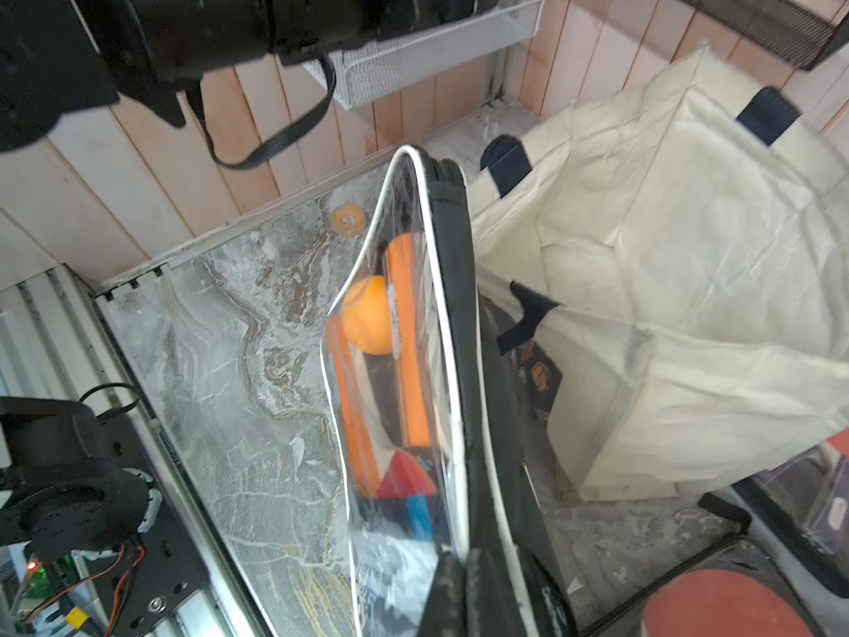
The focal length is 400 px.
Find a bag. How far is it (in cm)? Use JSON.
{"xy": [685, 246], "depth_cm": 42.1}
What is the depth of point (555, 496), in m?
0.41
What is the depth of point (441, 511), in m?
0.10
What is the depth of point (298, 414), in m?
0.43
